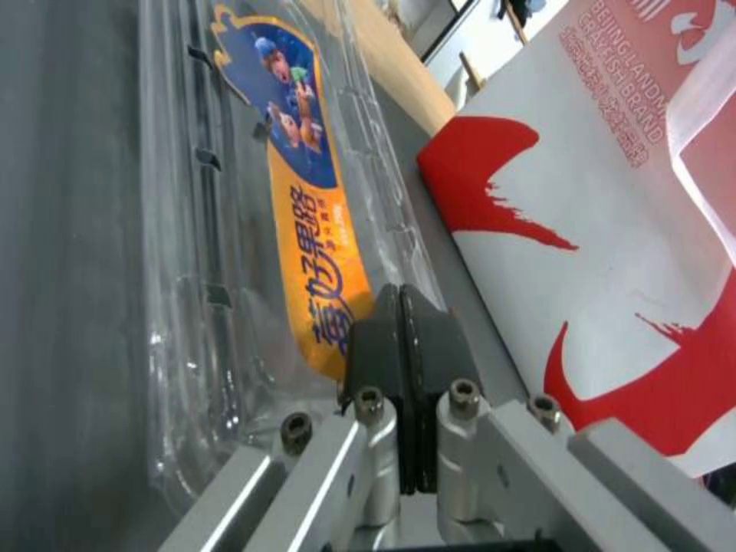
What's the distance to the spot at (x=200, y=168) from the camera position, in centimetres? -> 15.1
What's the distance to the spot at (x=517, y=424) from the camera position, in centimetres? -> 8.0
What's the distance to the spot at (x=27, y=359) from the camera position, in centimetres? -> 8.3
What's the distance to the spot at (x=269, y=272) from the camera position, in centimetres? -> 15.0
